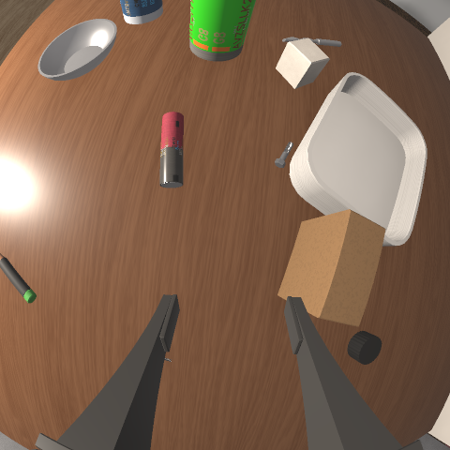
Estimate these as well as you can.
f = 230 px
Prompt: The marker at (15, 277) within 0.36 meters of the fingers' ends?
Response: Yep.

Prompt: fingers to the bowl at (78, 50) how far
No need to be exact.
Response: 0.36 meters.

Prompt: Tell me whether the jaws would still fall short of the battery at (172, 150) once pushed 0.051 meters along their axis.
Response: Yep.

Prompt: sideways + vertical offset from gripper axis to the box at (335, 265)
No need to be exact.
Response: 0.07 meters to the right and 0.00 meters up.

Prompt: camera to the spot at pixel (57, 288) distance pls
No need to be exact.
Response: 0.17 meters.

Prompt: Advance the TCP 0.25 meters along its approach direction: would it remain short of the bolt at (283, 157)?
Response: Nope.

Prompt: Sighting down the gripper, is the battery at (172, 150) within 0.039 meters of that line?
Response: Nope.

